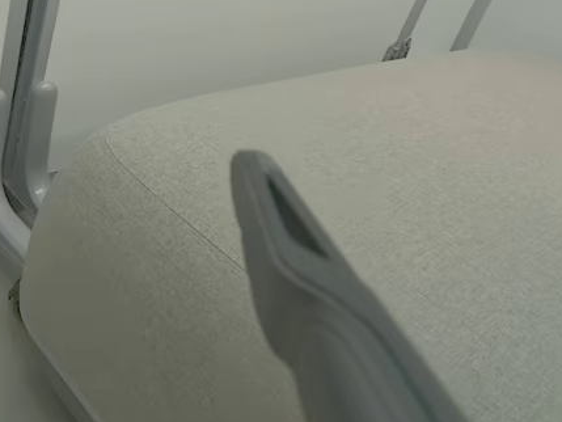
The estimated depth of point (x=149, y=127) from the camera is 22.9 inches.
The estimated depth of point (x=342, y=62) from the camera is 58.2 inches.
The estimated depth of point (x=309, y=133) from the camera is 24.6 inches.
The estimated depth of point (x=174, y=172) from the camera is 21.0 inches.
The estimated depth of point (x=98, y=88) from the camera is 35.1 inches.
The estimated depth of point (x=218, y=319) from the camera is 18.6 inches.
